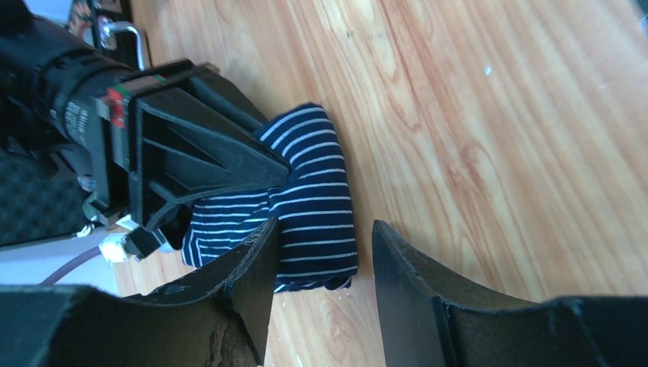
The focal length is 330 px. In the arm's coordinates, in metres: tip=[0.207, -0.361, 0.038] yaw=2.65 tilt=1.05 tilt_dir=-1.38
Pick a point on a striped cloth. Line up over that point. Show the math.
Striped cloth: pixel (309, 204)
Spot straight below the gripper: (336, 223)
Error right in the image ≈ -0.011 m
Error up in the image ≈ 0.008 m
Image right, in the arm's axes = (cos(yaw), sin(yaw)) = (cos(2.65), sin(2.65)) = (-0.882, 0.472)
Image up, in the arm's axes = (-sin(yaw), cos(yaw)) = (-0.472, -0.882)
Move = error right · image right + error up · image up = -0.011 · (-0.882, 0.472) + 0.008 · (-0.472, -0.882) = (0.006, -0.012) m
Goal = tip + move = (0.207, -0.361) + (0.006, -0.012) = (0.213, -0.373) m
Distance to move = √(0.006² + (-0.012)²) = 0.013 m
Lined up to begin with (within 0.02 m)? 0.013 < 0.02, so yes
